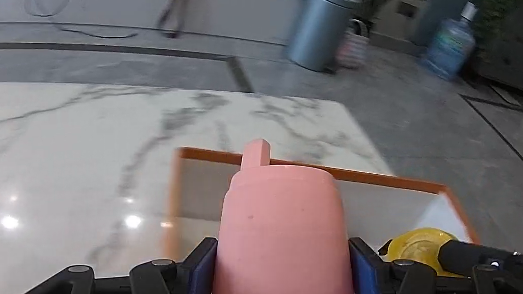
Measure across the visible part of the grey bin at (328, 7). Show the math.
Physical span ≈ 22.5 cm
Opposite edges: (299, 16), (342, 37)
Apparent span = √((342 - 299)² + (37 - 16)²) = 48 px
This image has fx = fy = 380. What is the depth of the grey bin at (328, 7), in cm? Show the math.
Distance = focal length × physical span / apparent span = 380 × 22.5 / 48 = 178.1 cm
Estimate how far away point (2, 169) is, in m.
0.355
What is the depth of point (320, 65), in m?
1.833
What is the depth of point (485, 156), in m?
1.783
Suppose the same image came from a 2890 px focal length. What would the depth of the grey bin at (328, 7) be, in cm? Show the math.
Distance = focal length × physical span / apparent span = 2890 × 22.5 / 48 = 1354.7 cm
